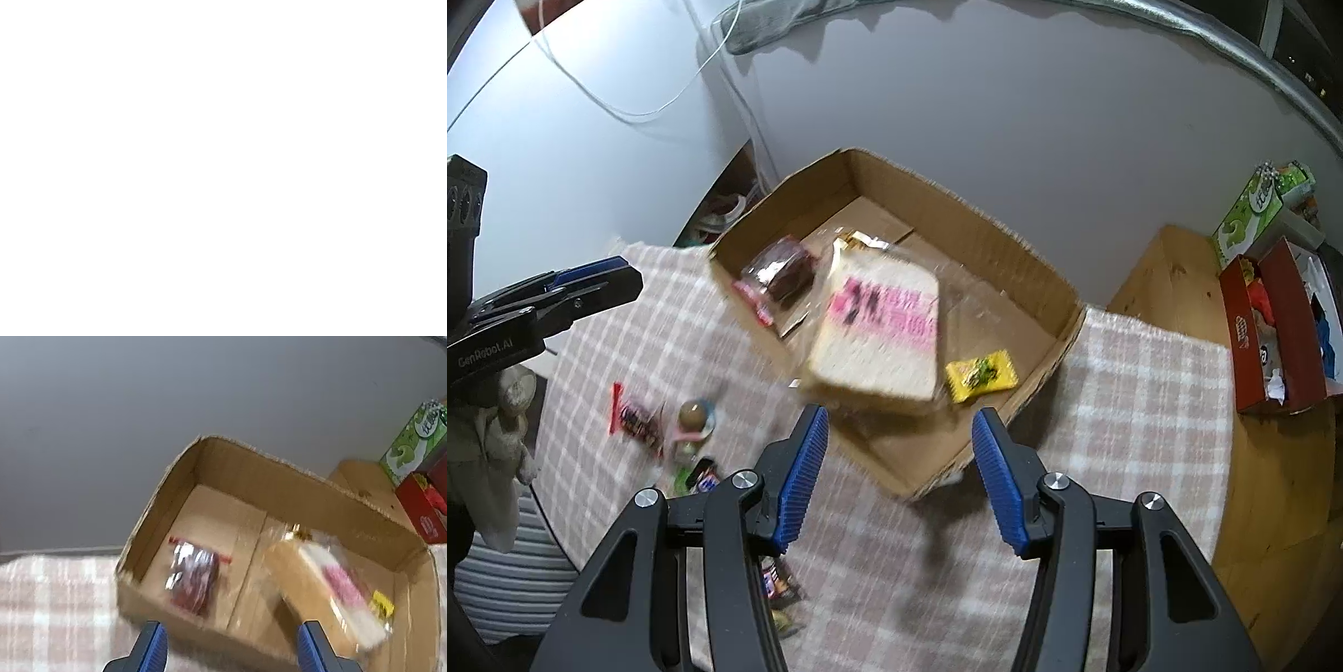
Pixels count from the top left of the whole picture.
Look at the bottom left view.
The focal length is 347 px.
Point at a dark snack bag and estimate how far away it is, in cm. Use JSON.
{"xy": [192, 576], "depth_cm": 24.6}
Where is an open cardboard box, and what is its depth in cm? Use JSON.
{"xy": [357, 509], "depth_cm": 31.9}
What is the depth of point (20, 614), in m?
0.22
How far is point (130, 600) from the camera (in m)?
0.22
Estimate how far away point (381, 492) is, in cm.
86.9
